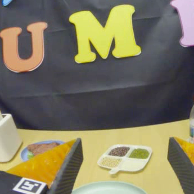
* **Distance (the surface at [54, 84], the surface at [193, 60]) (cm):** 75.5
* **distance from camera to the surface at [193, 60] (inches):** 32.7
